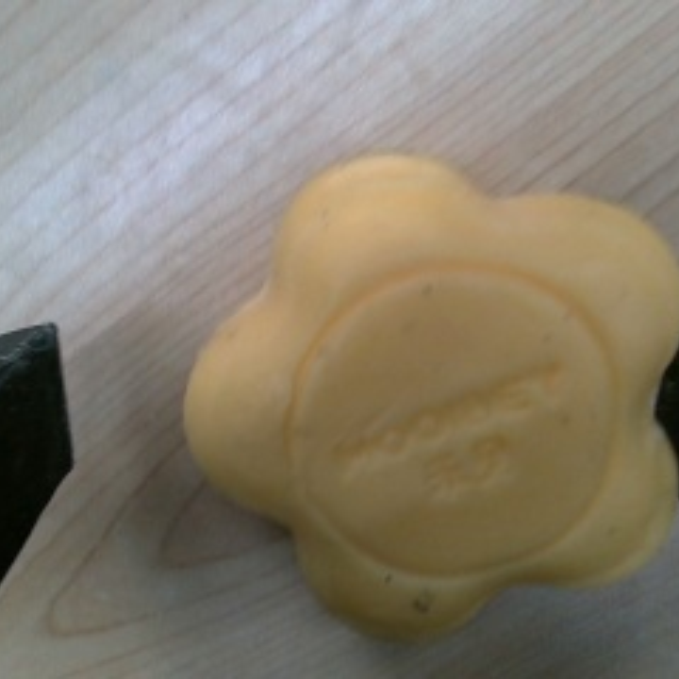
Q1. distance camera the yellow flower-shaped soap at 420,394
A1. about 64 mm

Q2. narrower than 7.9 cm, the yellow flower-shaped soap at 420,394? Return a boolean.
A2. true

